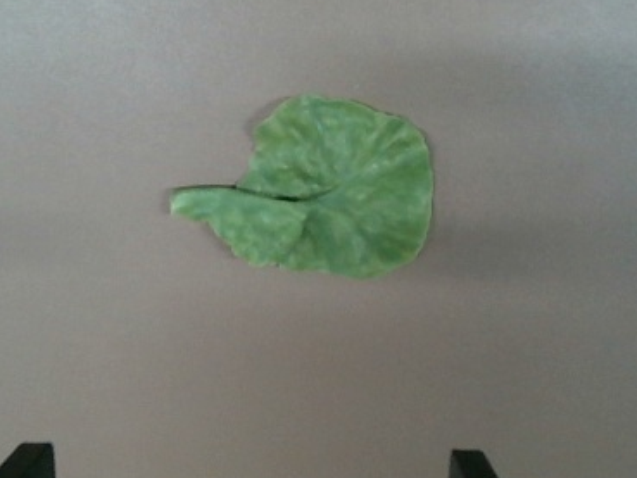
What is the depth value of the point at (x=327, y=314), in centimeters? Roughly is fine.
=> 41
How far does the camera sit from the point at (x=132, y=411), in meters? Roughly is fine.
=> 0.42
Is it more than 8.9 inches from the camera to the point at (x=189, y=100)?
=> Yes
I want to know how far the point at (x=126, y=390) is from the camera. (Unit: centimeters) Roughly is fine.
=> 42
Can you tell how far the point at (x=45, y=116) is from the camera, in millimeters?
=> 367
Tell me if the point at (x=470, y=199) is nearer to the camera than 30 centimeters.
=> No
